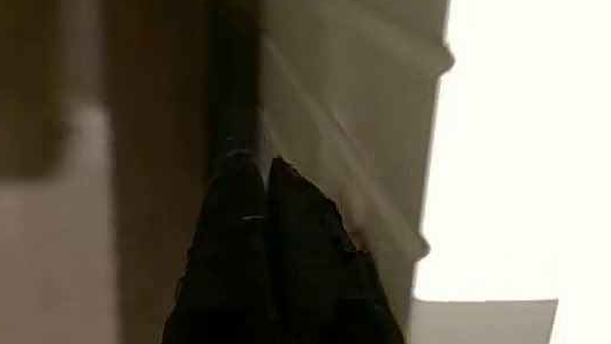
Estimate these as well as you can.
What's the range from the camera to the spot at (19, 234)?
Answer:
49.3 cm.
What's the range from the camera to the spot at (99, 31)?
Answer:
46.2 cm.
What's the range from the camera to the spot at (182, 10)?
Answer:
47.0 cm.
